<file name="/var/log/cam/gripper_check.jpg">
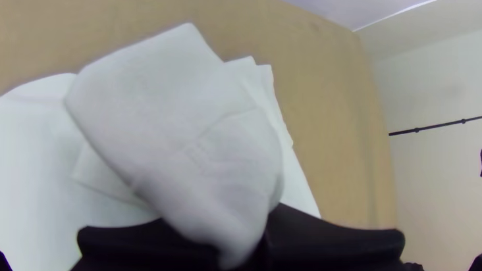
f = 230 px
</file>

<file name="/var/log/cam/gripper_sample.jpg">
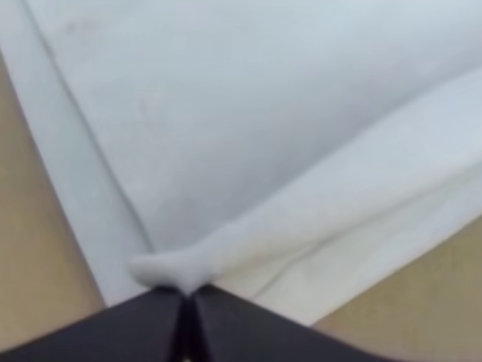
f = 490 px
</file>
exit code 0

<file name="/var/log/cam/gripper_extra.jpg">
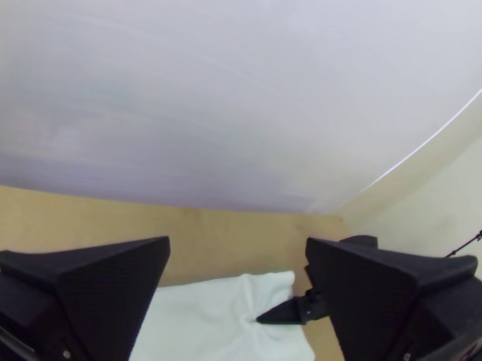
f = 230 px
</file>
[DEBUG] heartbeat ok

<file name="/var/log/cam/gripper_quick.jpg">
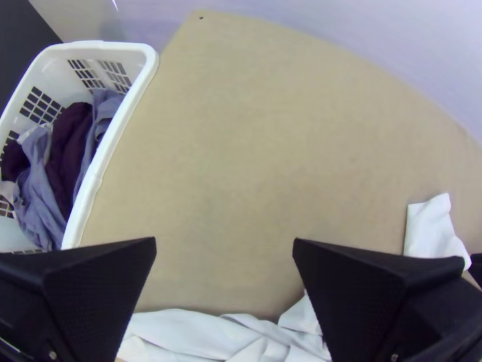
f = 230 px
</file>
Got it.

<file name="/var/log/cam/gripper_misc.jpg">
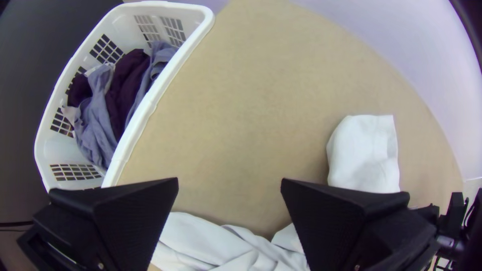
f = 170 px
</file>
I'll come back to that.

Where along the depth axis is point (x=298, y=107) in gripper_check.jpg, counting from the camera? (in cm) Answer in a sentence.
Point (x=298, y=107) in gripper_check.jpg is at a depth of 32.8 cm.
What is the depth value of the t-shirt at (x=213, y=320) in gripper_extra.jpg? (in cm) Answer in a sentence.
The picture puts the t-shirt at (x=213, y=320) in gripper_extra.jpg at a depth of 29.9 cm.
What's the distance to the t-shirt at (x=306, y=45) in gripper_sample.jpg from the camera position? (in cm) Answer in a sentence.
The range from the camera to the t-shirt at (x=306, y=45) in gripper_sample.jpg is 21.9 cm.
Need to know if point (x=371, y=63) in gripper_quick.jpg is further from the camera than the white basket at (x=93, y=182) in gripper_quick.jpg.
yes
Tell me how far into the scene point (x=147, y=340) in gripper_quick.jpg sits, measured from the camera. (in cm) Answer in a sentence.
Point (x=147, y=340) in gripper_quick.jpg lies at roughly 19.5 cm from the camera.
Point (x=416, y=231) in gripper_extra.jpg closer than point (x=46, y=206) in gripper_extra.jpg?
no
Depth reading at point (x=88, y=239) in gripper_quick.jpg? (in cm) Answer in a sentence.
The camera is separated from point (x=88, y=239) in gripper_quick.jpg by 25.9 cm.
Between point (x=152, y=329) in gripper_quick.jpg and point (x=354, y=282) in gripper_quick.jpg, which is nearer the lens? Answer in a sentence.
For point (x=354, y=282) in gripper_quick.jpg versus point (x=152, y=329) in gripper_quick.jpg, closer to the camera is point (x=354, y=282) in gripper_quick.jpg.
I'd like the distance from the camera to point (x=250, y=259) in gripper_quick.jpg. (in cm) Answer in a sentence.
Relative to the camera, point (x=250, y=259) in gripper_quick.jpg sits at a depth of 26.0 cm.
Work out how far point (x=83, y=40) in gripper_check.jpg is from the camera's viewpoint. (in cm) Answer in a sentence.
The depth at point (x=83, y=40) in gripper_check.jpg is 16.1 cm.
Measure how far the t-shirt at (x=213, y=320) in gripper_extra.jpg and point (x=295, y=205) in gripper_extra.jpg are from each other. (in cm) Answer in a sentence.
From the t-shirt at (x=213, y=320) in gripper_extra.jpg to point (x=295, y=205) in gripper_extra.jpg it is 68.1 cm.
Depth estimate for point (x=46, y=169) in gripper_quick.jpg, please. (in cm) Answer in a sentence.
Seen from the camera, point (x=46, y=169) in gripper_quick.jpg lies at a depth of 31.5 cm.
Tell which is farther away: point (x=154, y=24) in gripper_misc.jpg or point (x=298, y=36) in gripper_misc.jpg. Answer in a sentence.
Out of point (x=154, y=24) in gripper_misc.jpg and point (x=298, y=36) in gripper_misc.jpg, the one further from the camera is point (x=154, y=24) in gripper_misc.jpg.
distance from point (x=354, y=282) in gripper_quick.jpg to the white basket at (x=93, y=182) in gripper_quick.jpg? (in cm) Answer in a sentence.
The distance separating point (x=354, y=282) in gripper_quick.jpg and the white basket at (x=93, y=182) in gripper_quick.jpg is roughly 31.0 cm.
